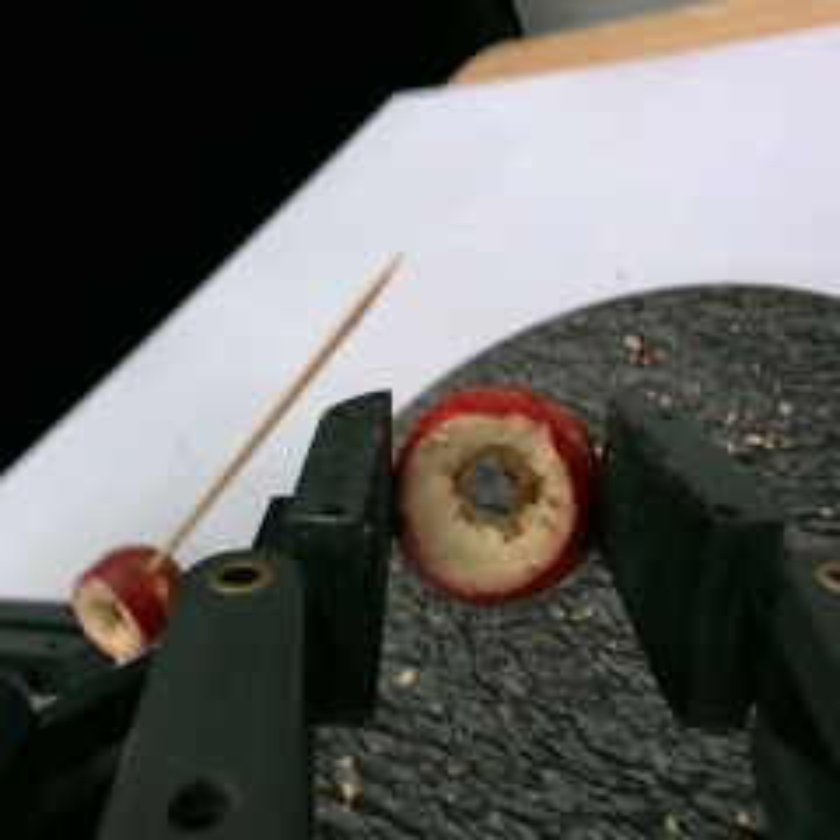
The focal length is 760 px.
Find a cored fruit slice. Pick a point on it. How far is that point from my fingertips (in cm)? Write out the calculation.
Where the fingertips would meet: at (491, 477), depth: about 11.2 cm
Cored fruit slice: at (533, 498), depth: about 10.5 cm
Ahead = object depth - fingertip depth = 10.5 - 11.2 = -0.7 cm
Right of the fingertips: about 0.5 cm
Down from the fingertips: about 0.2 cm
Total distance = sqrt(ahead^2 + right^2 + down^2) = sqrt((-0.7)^2 + 0.5^2 + 0.2^2) = 0.9 cm
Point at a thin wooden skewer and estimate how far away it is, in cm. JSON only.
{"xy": [376, 288], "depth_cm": 41.0}
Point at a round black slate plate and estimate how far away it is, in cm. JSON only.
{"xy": [523, 743], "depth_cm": 18.6}
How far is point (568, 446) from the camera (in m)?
0.11
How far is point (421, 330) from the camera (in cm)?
35.7
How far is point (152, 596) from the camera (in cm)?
20.3
